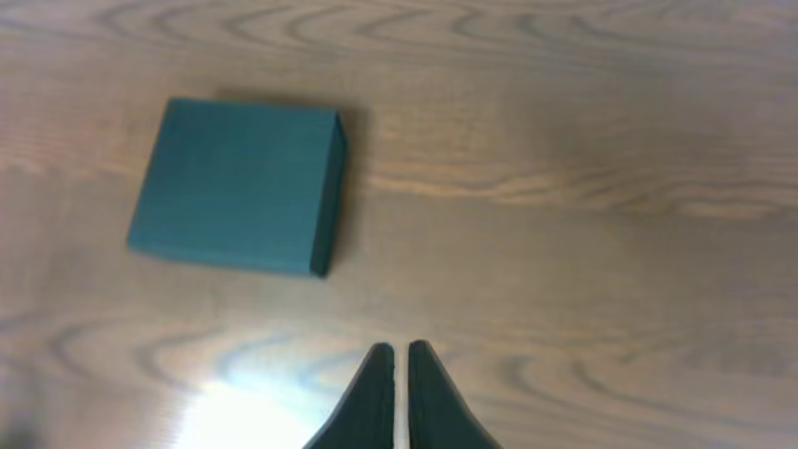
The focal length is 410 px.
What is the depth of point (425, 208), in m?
0.509
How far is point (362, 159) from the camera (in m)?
0.530
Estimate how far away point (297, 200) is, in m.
0.432
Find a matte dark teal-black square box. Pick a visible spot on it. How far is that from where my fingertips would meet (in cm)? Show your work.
Where the fingertips would meet: at (394, 371), depth ≈ 9.5 cm
Matte dark teal-black square box: at (237, 207), depth ≈ 43.2 cm
Ahead = object depth − fingertip depth = 43.2 − 9.5 = 33.7 cm
Right of the fingertips ≈ -16.9 cm
Down from the fingertips ≈ -5.1 cm
Distance = √(ahead² + right² + down²) = √(33.7² + (-16.9)² + (-5.1)²) = 38.0 cm
